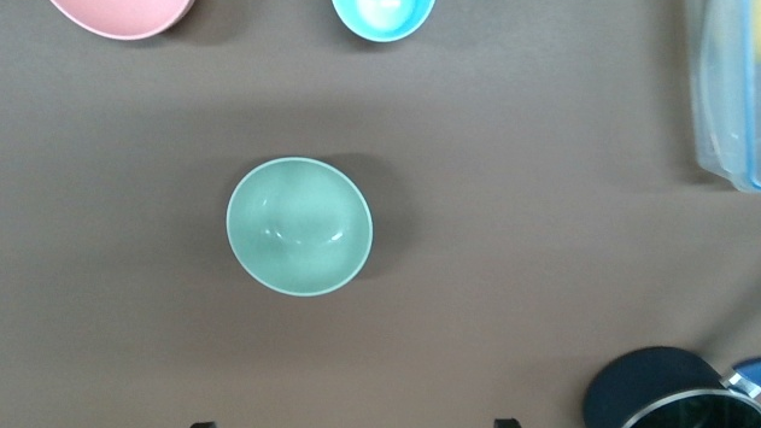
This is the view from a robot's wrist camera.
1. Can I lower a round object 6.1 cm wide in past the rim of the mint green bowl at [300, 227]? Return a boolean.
true
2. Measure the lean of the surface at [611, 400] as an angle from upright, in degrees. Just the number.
1
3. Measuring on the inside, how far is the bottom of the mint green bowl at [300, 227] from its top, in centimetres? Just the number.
3.9
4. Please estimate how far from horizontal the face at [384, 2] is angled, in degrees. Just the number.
1
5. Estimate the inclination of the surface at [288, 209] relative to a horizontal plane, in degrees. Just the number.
13
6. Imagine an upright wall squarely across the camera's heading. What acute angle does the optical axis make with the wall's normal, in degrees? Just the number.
73
